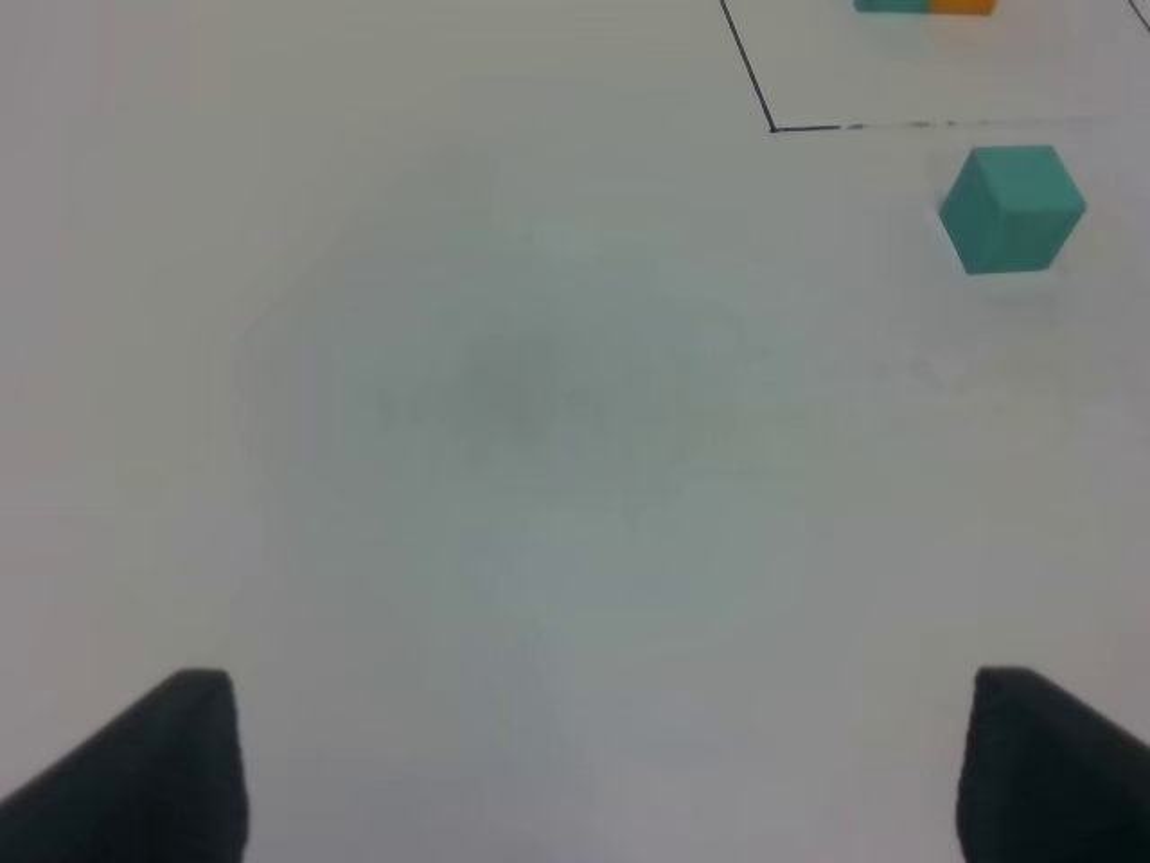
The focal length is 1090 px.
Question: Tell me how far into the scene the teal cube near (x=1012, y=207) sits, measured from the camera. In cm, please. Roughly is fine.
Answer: ~47 centimetres

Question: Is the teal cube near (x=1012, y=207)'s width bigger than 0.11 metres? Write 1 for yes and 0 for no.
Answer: 0

